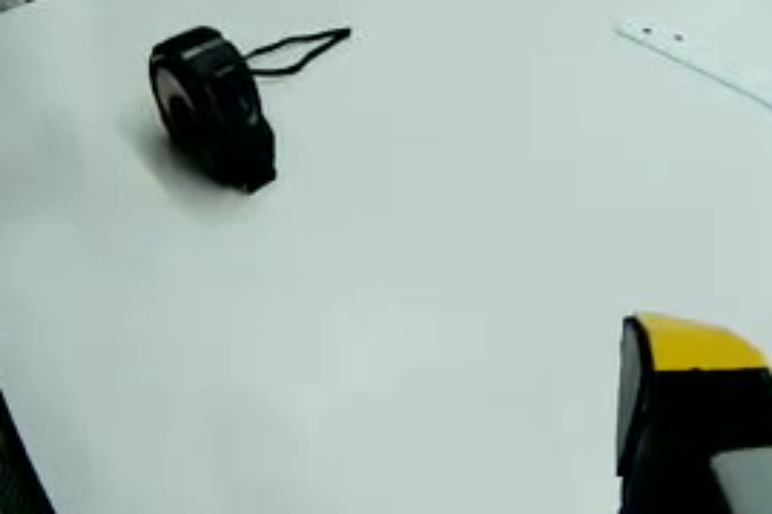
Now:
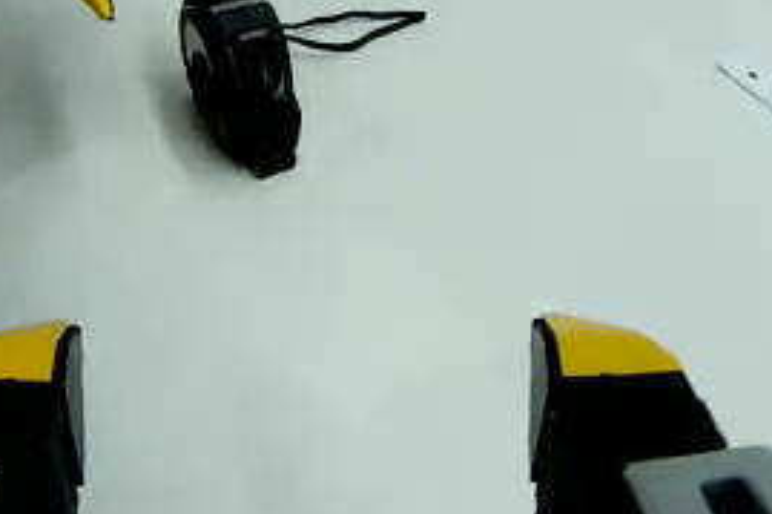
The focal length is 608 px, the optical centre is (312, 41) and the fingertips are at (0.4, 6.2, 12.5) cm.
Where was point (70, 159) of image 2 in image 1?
[69, 211]
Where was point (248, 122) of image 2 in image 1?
[231, 148]
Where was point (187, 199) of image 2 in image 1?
[183, 227]
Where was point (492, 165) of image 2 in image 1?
[441, 149]
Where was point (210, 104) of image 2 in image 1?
[192, 139]
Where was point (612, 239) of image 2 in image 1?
[558, 193]
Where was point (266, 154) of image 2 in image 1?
[254, 173]
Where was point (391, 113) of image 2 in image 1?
[344, 121]
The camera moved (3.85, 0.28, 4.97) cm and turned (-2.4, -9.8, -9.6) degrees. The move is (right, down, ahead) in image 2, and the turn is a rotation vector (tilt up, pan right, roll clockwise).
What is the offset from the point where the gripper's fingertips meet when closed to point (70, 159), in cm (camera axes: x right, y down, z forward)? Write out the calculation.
Match in image 1: (69, 211)
Lens distortion: large, but it has little effect on this depth
With the camera's turn undone = (69, 211) rotated by (2.4, 9.8, 9.6) degrees = (163, 144)
Disparity in x = 163 - 70 = 93 px
Pixels from centre = 163 - 312 = -149 px
Depth = (focal length × move right - pixels from centre × move ahead) / disparity = (608 × 3.85 - (-149) × 4.97) / 93 = (2340.8 - (-740.53)) / 93 = 3081.33 / 93 = 33.1 cm
Right of the camera ≈ -14.1 cm
Down from the camera ≈ 6.9 cm
From the fingertips = (right, down, depth) - fingertips = (-14.1, 6.9, 33.1) - (0.4, 6.2, 12.5) = (-14.5, 0.7, 20.6) cm
Is that point where the fingertips would close? no
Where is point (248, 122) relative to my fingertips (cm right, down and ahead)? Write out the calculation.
Match in image 1: (231, 148)
Lens distortion: small
With the camera's turn undone = (231, 148) rotated by (2.4, 9.8, 9.6) degrees = (321, 115)
Disparity in x = 321 - 248 = 73 px
Pixels from centre = 321 - 312 = 9 px
Depth = (focal length × move right - pixels from centre × move ahead) / disparity = (608 × 3.85 - 9 × 4.97) / 73 = (2340.8 - 44.73) / 73 = 2296.07 / 73 = 31.5 cm
Right of the camera = (x - centre x) × depth / focal length = (248 - 312) × 31.5 / 608 = -3.3 cm
Down from the camera = (y - centre y) × depth / focal length = (122 - 41) × 31.5 / 608 = 4.2 cm
From the fingertips = (right, down, depth) - fingertips = (-3.3, 4.2, 31.5) - (0.4, 6.2, 12.5) = (-3.7, -2.0, 19.0) cm
Is that point where the fingertips would close? no
